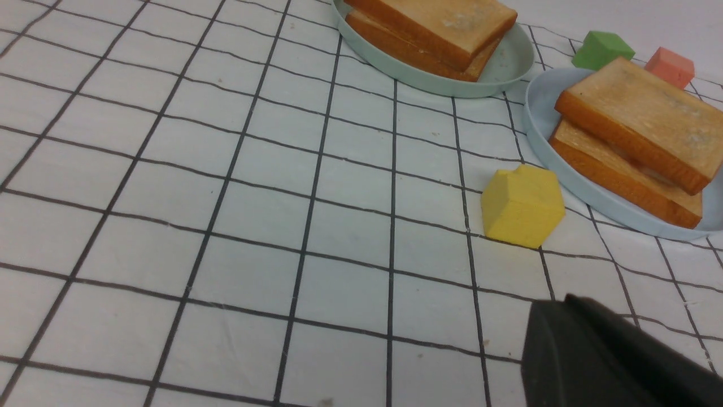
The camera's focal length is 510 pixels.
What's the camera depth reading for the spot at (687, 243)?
Approximately 15.0 inches
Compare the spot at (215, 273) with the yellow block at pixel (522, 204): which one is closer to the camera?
The spot at (215, 273)
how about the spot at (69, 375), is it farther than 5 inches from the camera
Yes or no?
Yes
